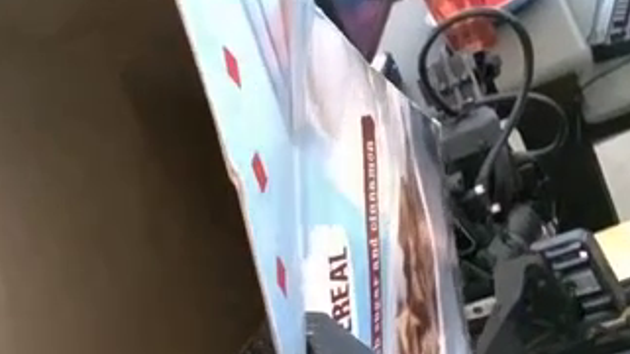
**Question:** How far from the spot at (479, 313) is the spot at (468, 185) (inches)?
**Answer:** 3.6 in

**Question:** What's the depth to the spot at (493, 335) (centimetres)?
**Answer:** 39.4 cm

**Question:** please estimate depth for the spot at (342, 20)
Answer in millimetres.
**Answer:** 776 mm

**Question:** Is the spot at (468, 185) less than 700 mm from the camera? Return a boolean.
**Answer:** true

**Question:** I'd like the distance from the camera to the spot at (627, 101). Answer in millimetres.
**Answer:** 852 mm

